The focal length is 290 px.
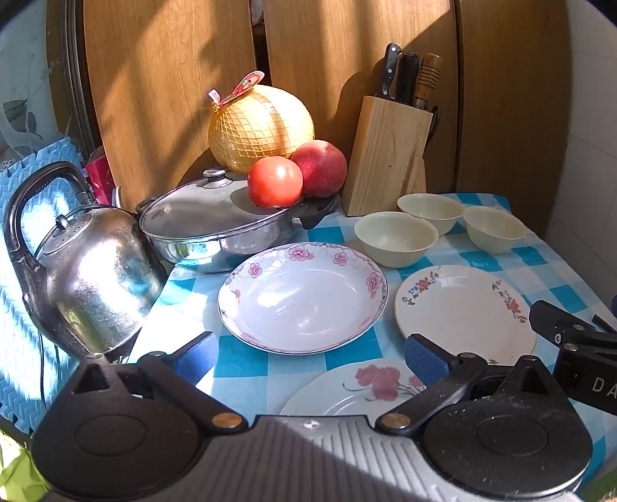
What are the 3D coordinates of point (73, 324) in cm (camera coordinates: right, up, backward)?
(-32.4, -7.7, -28.7)

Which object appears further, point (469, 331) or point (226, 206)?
point (226, 206)

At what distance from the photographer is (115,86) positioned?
1.304ft

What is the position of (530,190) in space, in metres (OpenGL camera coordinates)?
(0.576, 0.202, -0.570)

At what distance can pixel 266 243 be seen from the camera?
0.371m

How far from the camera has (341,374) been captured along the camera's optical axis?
236 mm

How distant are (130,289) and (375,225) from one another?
0.374 m

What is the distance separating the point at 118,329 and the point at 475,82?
770mm

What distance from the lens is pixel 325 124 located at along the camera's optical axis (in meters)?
0.485

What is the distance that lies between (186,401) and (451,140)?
24.85 inches

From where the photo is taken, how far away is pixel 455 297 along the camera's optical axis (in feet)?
1.030

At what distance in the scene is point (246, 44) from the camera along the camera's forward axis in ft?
1.285

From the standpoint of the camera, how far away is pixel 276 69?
0.415 metres

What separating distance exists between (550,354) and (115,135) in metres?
0.820

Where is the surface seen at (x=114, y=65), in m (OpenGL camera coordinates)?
(-0.399, 0.413, -0.368)

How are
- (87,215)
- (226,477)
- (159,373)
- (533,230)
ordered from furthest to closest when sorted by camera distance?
(533,230)
(87,215)
(159,373)
(226,477)

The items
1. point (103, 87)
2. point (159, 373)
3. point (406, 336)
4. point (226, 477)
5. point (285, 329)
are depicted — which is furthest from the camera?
point (103, 87)

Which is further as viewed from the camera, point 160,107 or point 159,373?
point 160,107

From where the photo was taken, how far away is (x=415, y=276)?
1.109ft

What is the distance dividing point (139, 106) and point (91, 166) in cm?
26.4

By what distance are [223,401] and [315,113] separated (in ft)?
1.565

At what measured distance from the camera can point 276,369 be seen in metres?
0.264
